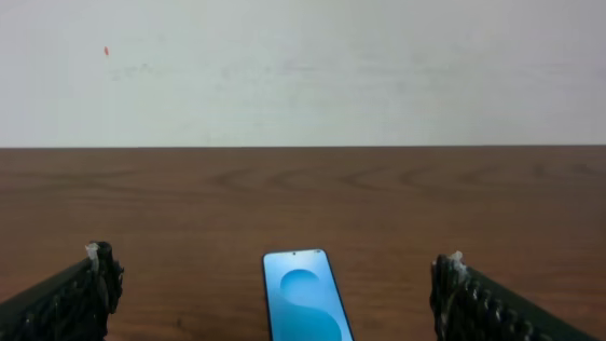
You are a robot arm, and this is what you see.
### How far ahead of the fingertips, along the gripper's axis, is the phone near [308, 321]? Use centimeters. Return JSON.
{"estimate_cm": 15.6}

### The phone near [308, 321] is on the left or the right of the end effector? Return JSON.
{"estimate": "right"}

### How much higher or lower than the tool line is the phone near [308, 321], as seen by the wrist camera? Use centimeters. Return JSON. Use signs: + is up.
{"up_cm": -21.3}

